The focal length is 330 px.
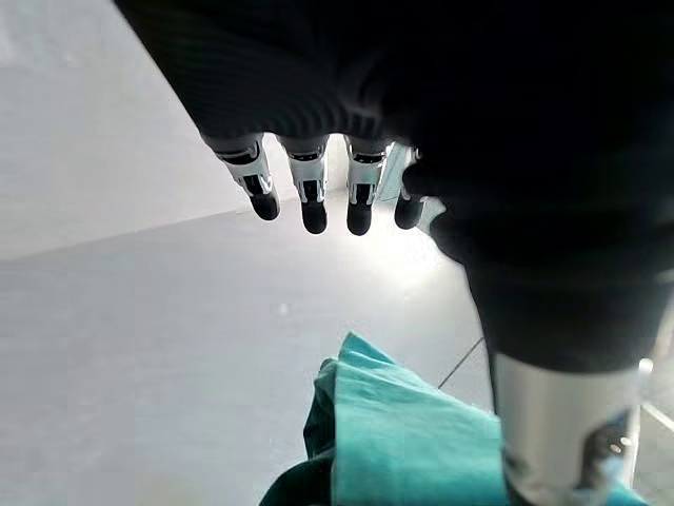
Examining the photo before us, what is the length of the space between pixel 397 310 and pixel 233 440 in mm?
719

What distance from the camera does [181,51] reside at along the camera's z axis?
0.222 ft

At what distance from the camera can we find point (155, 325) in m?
0.826

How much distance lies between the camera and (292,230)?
1.318 metres

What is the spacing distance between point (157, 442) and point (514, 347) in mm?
797

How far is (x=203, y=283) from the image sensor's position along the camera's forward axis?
972 millimetres

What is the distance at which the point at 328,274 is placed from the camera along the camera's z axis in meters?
1.223

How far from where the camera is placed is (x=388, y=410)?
7.43 inches

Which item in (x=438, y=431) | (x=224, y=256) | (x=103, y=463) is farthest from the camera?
(x=224, y=256)

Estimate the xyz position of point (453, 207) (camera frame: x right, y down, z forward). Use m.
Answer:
(0.021, -0.013, 0.065)

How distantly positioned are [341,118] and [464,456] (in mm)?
163

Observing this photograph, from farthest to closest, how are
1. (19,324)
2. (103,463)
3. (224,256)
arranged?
(224,256) → (19,324) → (103,463)

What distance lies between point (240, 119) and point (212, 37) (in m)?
0.027

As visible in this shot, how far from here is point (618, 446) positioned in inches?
3.14

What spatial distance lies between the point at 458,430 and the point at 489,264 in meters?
0.150

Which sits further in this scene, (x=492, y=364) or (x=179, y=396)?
(x=179, y=396)

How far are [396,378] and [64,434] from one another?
0.723 metres

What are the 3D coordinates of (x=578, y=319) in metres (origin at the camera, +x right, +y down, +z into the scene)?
(0.044, 0.009, 0.063)

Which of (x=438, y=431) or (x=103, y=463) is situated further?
(x=103, y=463)

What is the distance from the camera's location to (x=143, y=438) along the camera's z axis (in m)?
0.664

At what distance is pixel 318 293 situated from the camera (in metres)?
1.140

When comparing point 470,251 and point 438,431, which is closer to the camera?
point 470,251

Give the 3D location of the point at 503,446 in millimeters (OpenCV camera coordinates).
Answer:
(68, 74, 142)
